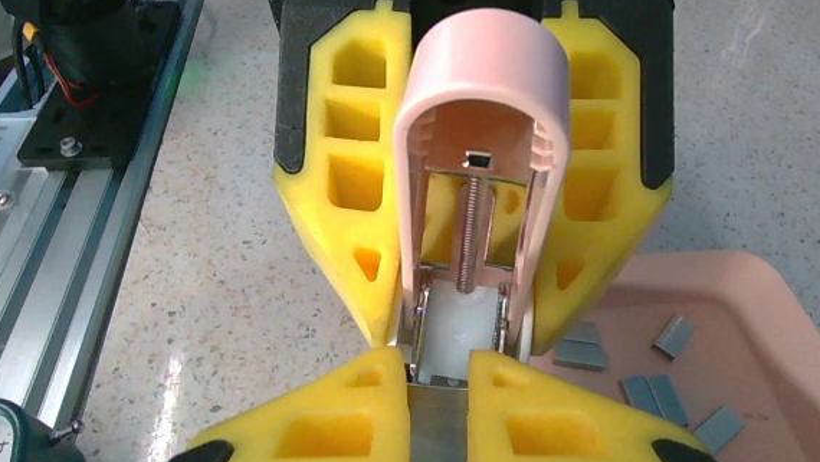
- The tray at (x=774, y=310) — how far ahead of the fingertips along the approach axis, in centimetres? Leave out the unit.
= 16.3
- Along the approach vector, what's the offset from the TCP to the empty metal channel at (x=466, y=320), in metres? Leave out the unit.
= 0.014
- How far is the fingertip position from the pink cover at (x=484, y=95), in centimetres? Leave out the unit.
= 5.2
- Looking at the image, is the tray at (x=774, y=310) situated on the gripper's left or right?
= right
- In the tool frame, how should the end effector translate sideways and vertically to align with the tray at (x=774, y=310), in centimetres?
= 17.8 to the right, 12.2 down
